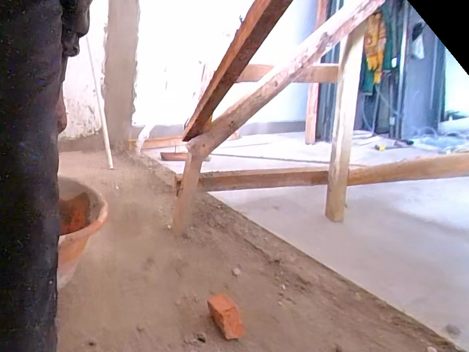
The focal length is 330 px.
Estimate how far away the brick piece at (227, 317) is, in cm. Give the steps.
Edge pixels: (215, 294), (237, 339)
Actual span ≈ 11.2 cm
Span in the image = √((237 − 215)² + (339 − 294)²) = 50 px
Distance from the camera = focal length × actual span ÷ span in the image = 330 × 11.2 ÷ 50 = 73.9 cm
